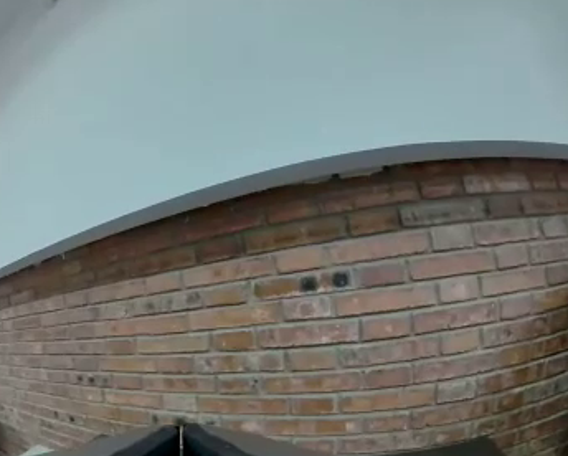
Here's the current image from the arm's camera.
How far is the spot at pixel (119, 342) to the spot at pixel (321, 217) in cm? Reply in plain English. The straight-line distance between the spot at pixel (119, 342) and the spot at pixel (321, 217) is 66.7 cm.
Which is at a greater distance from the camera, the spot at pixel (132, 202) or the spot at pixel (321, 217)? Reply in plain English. Of the pair the spot at pixel (132, 202) and the spot at pixel (321, 217), the one farther out is the spot at pixel (321, 217).
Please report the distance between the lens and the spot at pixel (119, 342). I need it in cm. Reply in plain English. The range from the camera to the spot at pixel (119, 342) is 57.4 cm.
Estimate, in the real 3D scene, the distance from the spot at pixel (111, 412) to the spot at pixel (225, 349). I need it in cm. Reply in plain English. From the spot at pixel (111, 412) to the spot at pixel (225, 349) it is 49.0 cm.
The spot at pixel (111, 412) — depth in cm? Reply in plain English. The distance from the camera to the spot at pixel (111, 412) is 52.2 cm.
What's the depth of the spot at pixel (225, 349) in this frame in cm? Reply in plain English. The estimated depth of the spot at pixel (225, 349) from the camera is 56.4 cm.
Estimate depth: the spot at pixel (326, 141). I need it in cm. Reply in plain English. Along the camera's viewing axis, the spot at pixel (326, 141) is 50.8 cm out.
